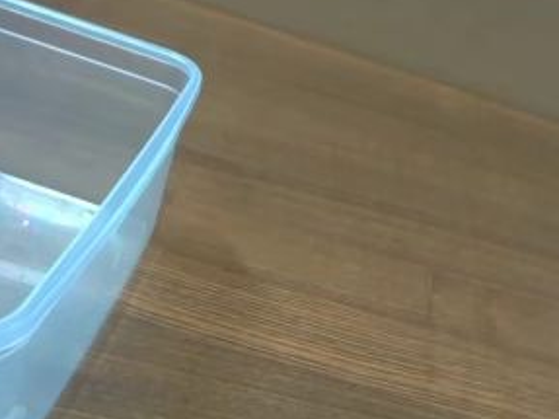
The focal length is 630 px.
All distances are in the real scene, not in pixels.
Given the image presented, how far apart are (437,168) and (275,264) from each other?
186 mm

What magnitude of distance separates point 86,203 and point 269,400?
153mm

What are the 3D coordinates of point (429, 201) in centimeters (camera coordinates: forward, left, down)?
(44.3, -10.6, -0.5)

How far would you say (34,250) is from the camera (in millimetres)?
319

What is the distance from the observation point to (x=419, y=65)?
1.995 feet

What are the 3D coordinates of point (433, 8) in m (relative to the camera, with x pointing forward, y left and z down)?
(0.575, -0.140, -0.181)

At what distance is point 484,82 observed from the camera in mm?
607

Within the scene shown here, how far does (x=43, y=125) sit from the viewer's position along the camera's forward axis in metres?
0.33

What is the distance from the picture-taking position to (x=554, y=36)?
0.57 m

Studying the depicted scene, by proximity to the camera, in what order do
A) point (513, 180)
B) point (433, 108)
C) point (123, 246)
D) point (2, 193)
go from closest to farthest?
point (123, 246) < point (2, 193) < point (513, 180) < point (433, 108)

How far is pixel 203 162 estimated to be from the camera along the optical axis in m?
0.41

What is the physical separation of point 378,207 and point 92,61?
0.21m

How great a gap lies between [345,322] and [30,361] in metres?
0.17

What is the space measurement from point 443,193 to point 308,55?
198 millimetres

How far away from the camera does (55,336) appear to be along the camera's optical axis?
224 mm

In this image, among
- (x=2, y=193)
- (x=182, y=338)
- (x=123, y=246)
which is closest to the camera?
(x=123, y=246)

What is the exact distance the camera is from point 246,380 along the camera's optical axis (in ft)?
0.94

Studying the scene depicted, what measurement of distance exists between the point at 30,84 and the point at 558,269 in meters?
0.34

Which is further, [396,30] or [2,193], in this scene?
[396,30]

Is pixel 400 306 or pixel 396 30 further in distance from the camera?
pixel 396 30

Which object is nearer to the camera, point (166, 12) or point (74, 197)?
point (74, 197)

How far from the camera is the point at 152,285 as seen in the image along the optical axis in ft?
1.05

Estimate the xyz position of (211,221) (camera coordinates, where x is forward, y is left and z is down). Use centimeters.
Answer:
(36.9, 3.9, 0.7)
